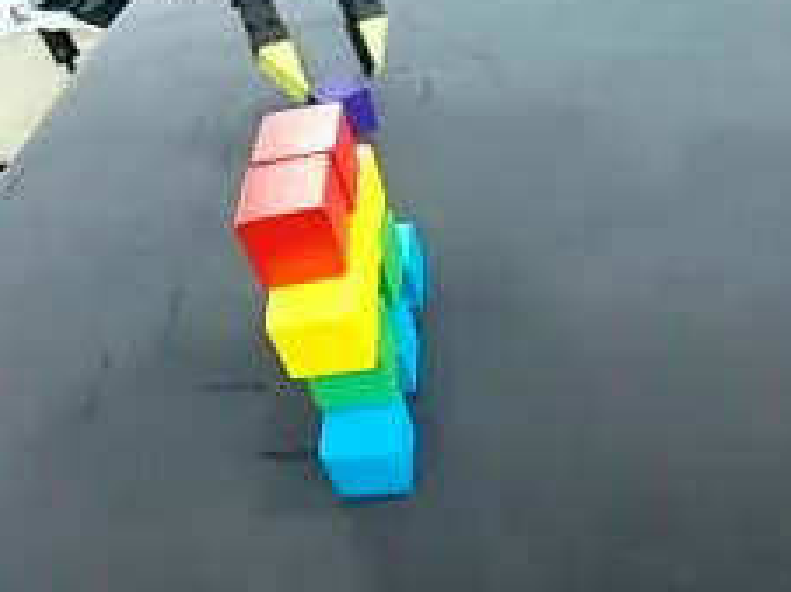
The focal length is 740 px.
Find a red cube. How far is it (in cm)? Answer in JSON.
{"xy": [292, 218], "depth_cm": 21.9}
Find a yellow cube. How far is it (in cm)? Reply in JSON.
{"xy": [323, 324], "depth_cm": 23.2}
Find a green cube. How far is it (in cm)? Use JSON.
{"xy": [369, 387], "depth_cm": 26.4}
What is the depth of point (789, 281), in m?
0.322
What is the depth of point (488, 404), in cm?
30.9
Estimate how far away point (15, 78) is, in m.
1.105
